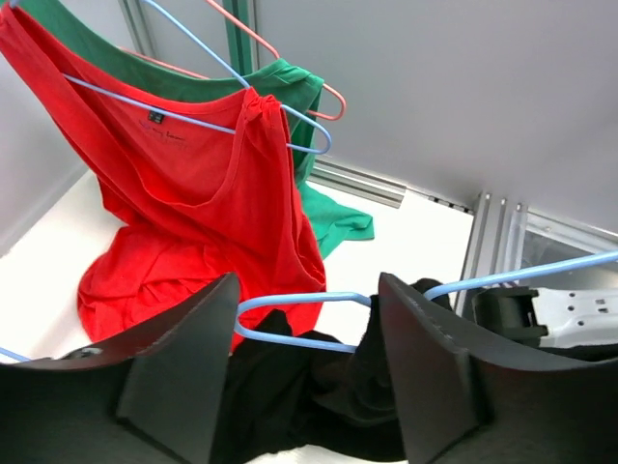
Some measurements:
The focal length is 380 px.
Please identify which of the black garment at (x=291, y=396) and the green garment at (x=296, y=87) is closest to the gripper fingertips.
Out of the black garment at (x=291, y=396) and the green garment at (x=296, y=87), the TCP is closer to the green garment.
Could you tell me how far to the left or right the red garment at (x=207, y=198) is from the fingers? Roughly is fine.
The left/right displacement of the red garment at (x=207, y=198) relative to the tool tip is 5 inches left.
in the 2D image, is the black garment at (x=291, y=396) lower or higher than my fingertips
In the 2D image, the black garment at (x=291, y=396) appears lower than the fingertips.
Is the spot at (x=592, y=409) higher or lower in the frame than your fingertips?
The spot at (x=592, y=409) is lower in the frame.
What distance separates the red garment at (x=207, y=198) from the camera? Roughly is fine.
From the lens, the red garment at (x=207, y=198) is about 19 inches away.
